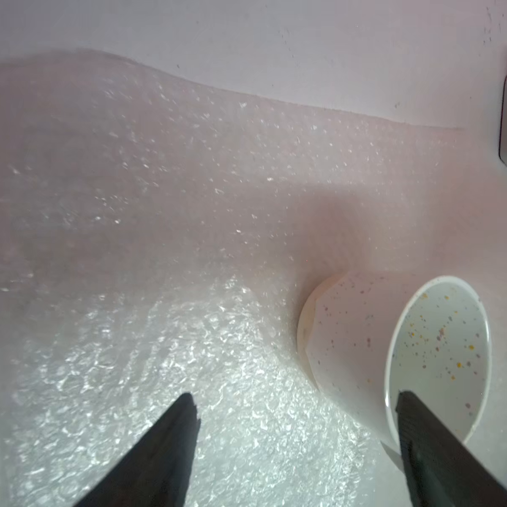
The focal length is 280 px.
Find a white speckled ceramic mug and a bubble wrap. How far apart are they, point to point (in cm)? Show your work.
White speckled ceramic mug: pixel (391, 331), depth: about 13.2 cm
Bubble wrap: pixel (182, 201), depth: about 17.0 cm
Difference in the image plane: about 12.8 cm
Depth difference = 17.0 - 13.2 = 3.8 cm
Total distance = sqrt(difference in the image plane^2 + depth difference^2) = sqrt(12.8^2 + 3.8^2) = 13.4 cm
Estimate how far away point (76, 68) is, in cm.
14.7
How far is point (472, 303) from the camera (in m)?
0.165
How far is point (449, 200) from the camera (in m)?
0.301
